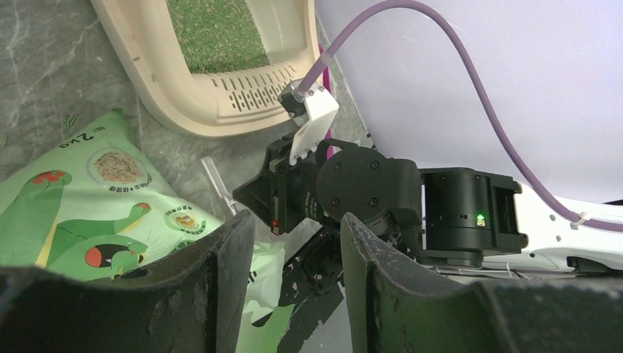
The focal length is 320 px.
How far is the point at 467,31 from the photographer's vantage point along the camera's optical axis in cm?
56.4

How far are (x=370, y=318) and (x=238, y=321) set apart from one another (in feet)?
0.196

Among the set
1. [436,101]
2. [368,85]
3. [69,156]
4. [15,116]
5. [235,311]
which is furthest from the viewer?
[368,85]

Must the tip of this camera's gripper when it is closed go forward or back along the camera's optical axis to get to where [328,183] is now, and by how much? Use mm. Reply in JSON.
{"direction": "forward", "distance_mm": 81}

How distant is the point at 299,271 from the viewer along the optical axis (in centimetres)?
50.5

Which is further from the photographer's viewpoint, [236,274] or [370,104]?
[370,104]

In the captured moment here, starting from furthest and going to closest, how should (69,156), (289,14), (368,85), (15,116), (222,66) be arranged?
(368,85) > (289,14) > (222,66) > (15,116) > (69,156)

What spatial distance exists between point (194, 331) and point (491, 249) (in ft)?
0.808

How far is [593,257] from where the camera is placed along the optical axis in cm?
29.4

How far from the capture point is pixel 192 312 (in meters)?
0.071

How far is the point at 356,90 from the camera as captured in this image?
2.437ft

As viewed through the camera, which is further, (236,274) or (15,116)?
(15,116)

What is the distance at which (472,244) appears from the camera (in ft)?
0.811

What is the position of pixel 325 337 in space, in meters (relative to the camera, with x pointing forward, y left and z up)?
(0.518, -0.025, -0.260)

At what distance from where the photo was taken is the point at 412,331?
54mm

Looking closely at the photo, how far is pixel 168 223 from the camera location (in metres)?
0.292

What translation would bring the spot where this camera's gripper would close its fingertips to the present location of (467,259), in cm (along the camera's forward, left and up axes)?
(10.4, -13.2, -4.7)

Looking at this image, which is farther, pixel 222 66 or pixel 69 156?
pixel 222 66

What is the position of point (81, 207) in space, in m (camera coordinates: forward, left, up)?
(0.242, 0.177, -0.022)

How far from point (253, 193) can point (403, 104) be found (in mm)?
459

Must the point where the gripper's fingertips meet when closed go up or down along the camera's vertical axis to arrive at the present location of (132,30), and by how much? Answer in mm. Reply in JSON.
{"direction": "up", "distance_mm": 157}

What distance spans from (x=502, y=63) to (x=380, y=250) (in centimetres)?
60.4

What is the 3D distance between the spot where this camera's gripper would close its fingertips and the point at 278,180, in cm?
15.9

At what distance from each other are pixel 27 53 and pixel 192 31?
7.27 inches

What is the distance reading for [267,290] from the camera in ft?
1.144

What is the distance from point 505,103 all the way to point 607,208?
0.346m

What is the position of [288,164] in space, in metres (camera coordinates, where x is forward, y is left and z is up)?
(0.304, 0.021, 0.014)
